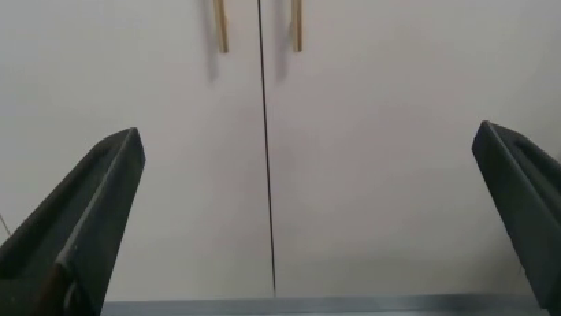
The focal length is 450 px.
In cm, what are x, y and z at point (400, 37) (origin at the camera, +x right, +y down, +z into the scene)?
(13.6, -13.6, 50.6)

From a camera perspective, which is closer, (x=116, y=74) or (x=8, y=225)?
(x=116, y=74)

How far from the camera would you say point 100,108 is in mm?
554

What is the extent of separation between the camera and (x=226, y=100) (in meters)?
0.552

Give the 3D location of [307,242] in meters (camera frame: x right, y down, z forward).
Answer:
(0.042, 0.133, 0.699)

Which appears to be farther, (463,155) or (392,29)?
(463,155)

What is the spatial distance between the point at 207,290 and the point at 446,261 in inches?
15.85

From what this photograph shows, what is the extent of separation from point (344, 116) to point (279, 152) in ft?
0.320

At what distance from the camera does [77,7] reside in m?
0.483

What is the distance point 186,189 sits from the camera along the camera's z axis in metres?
0.632

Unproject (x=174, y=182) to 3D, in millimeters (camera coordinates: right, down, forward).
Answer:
(-148, 35, 623)

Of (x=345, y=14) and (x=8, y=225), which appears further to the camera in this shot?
(x=8, y=225)

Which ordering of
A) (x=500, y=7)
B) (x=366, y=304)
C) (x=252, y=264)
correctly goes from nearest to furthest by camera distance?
1. (x=500, y=7)
2. (x=252, y=264)
3. (x=366, y=304)

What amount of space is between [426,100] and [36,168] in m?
0.525

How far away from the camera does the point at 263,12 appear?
0.489 meters

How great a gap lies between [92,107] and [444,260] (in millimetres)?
578

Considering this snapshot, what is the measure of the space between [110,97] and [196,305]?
47.3 cm

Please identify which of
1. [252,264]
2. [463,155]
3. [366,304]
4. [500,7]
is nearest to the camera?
[500,7]

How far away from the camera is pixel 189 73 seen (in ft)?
1.737

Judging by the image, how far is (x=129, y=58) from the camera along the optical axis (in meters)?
0.517

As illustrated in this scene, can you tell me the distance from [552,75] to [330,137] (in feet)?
0.910

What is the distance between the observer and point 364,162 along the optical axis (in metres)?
0.607

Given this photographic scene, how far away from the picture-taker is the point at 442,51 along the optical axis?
0.517 m
